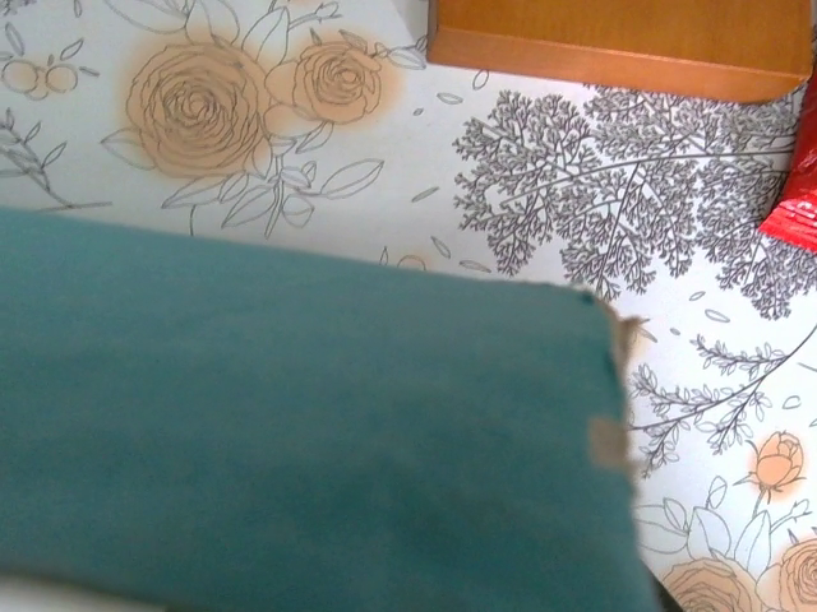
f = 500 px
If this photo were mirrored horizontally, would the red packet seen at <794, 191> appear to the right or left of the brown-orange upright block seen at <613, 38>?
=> left
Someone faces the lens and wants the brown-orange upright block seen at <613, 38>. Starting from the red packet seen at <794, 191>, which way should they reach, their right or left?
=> right
